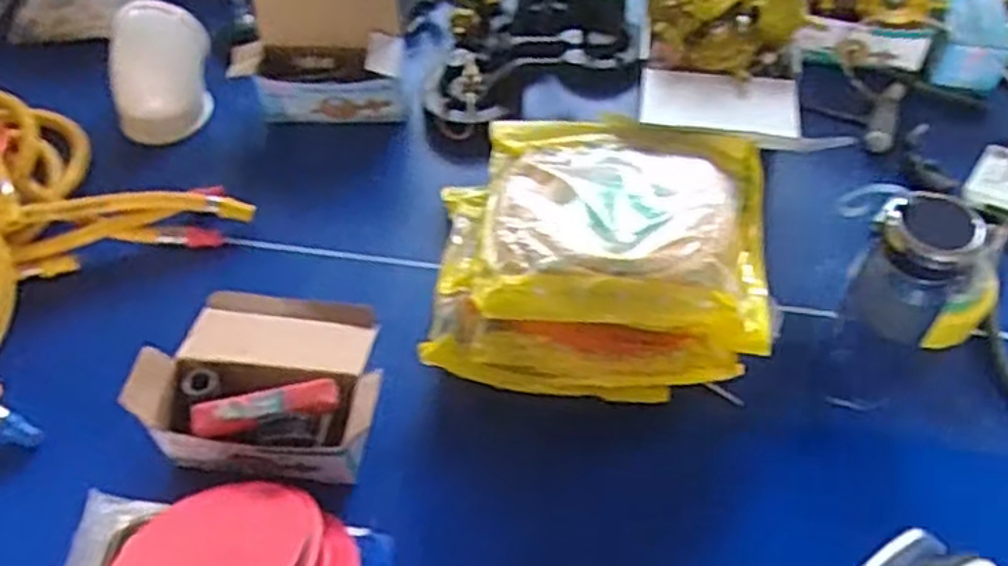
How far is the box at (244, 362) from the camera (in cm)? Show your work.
Endpoints: (120, 388), (380, 386)
Real size ≈ 24.4 cm
Size in the image = sqrt((380 - 120)^2 + (388 - 386)^2) = 260 px
Focal length ≈ 860 px
Depth = focal length * real size / size in the image = 860 * 24.4 / 260 = 80.7 cm
